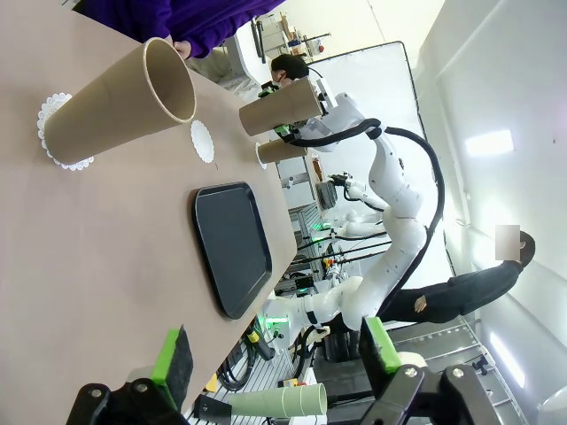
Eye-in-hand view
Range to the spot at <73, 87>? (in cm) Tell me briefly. 31.5 centimeters from the camera.
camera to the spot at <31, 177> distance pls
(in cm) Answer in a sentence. It's 24.6 centimeters away.
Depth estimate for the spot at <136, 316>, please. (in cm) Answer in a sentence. The depth is 35.8 centimeters.
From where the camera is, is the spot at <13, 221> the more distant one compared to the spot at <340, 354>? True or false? False.
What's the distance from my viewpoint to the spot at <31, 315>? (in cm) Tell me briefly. 21.6 centimeters from the camera.
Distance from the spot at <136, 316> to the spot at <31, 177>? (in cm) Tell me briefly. Straight line: 20.7 centimeters.
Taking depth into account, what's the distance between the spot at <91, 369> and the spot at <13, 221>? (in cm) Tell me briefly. 16.5 centimeters
